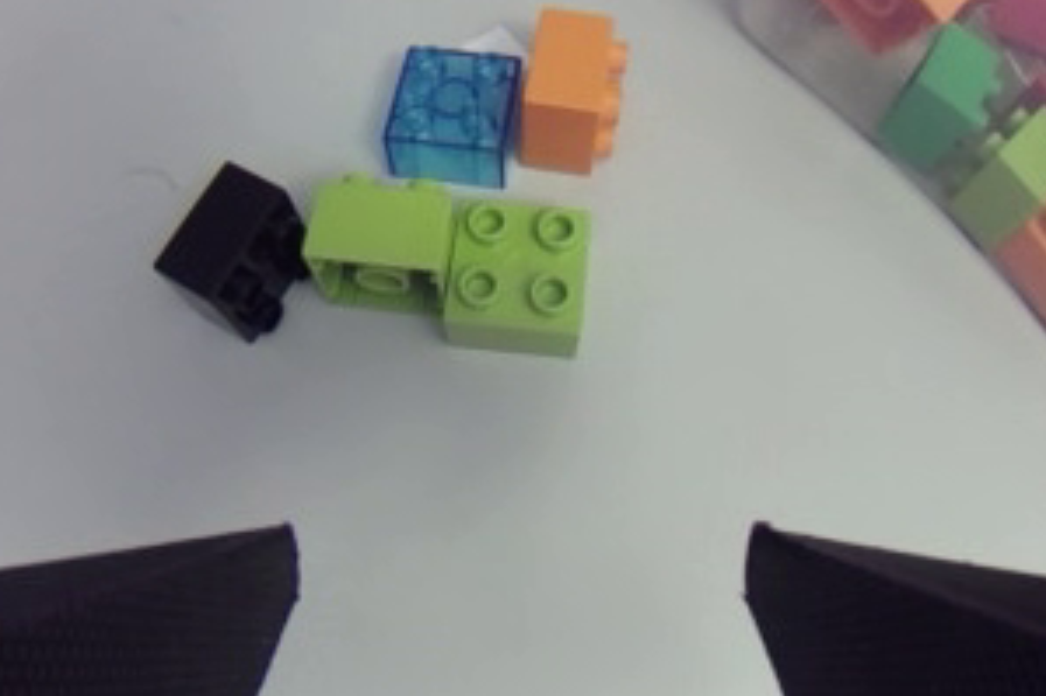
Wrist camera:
teleop here, will the orange brick at <571, 92> fit between the pads at 1 centimetre open? (yes/no) No
camera to the green brick at <470, 267> distance pls 18.1 centimetres
Who's farther from the camera here, the blue brick at <449, 113> or the black brick at <229, 250>? The blue brick
